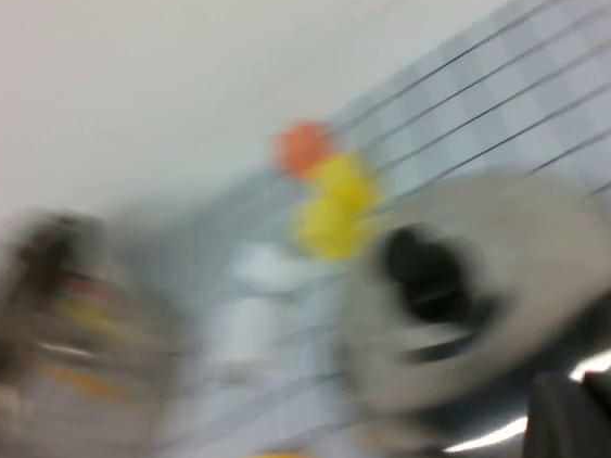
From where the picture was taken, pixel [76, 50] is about 58.2 cm away.
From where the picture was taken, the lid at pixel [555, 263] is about 38.6 cm away.
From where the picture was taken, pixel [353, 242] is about 52.6 cm away.
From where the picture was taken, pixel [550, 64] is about 50.7 cm away.
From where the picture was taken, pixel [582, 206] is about 40.1 cm away.
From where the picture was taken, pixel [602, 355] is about 34.0 cm away.
